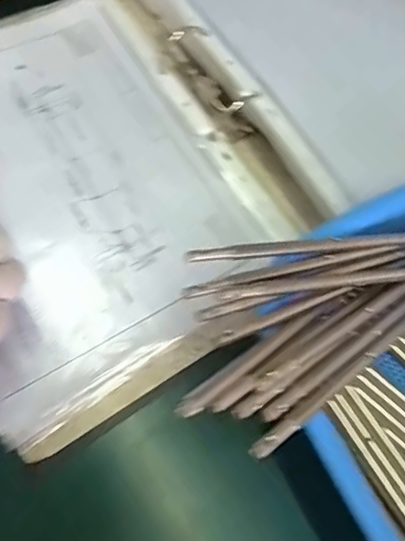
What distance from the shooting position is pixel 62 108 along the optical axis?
37.0 centimetres

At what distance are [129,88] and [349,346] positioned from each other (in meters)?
0.256

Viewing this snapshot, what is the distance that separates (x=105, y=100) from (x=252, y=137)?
12.7cm

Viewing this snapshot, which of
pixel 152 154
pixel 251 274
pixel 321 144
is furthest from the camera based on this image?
pixel 321 144

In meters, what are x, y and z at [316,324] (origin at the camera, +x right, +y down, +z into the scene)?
(0.060, 0.027, 0.278)

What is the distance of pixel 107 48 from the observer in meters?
0.391

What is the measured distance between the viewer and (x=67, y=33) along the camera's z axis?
1.296 feet

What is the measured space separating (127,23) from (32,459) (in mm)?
351

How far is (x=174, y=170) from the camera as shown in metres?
0.367

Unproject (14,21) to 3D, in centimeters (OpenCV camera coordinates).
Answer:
(-17.1, -22.7, 39.8)

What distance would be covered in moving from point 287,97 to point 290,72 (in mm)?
23

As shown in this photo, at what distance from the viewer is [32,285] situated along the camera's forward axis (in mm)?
315

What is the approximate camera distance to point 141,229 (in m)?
0.347

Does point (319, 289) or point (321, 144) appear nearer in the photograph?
point (319, 289)

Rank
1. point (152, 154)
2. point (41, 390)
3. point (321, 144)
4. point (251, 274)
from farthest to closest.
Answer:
point (321, 144) → point (152, 154) → point (41, 390) → point (251, 274)

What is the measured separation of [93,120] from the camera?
369 millimetres

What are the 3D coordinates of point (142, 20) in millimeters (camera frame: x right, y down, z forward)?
(-54, -228, 411)

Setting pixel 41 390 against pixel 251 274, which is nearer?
pixel 251 274

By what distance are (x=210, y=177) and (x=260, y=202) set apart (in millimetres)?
43

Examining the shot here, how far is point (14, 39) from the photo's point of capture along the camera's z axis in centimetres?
38.3

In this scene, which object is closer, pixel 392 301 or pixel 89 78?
pixel 392 301

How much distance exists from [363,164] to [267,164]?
0.114 metres

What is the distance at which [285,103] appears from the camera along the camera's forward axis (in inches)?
17.79
